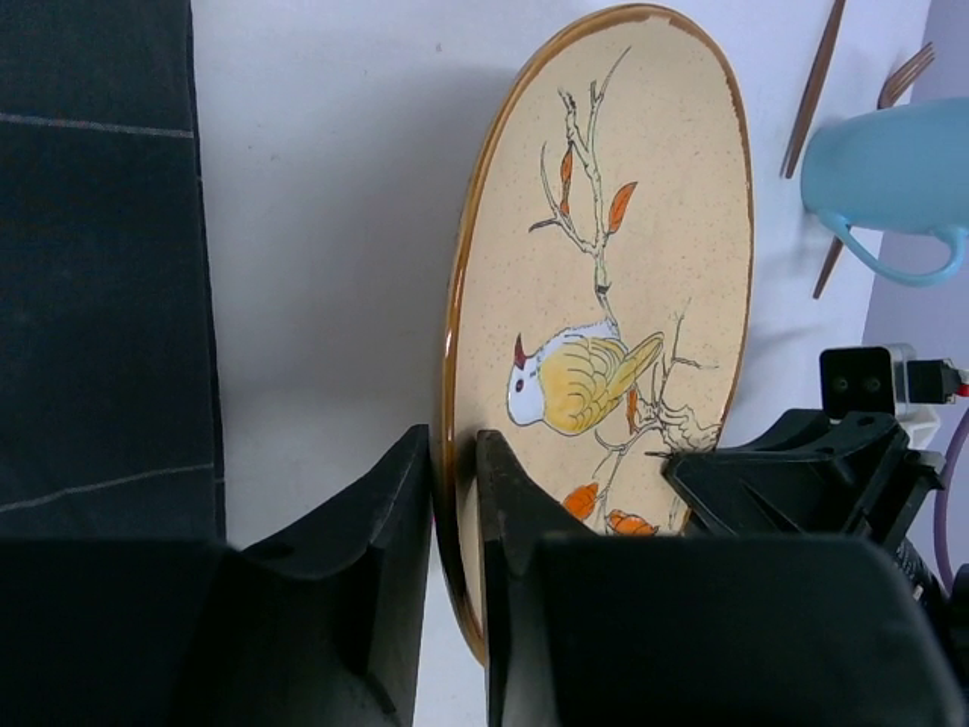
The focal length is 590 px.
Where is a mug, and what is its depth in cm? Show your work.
Location: (886, 170)
Opposite edges: (884, 109), (884, 276)
Apparent size = 276 - 109 = 167 px
Physical size ≈ 10.3 cm
Depth = focal length * physical size / apparent size = 590 * 10.3 / 167 = 36.4 cm
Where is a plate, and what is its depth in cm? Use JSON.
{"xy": [597, 329], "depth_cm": 19.3}
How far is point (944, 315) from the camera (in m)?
0.551
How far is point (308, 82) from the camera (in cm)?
16.8
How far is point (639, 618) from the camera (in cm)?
3.1
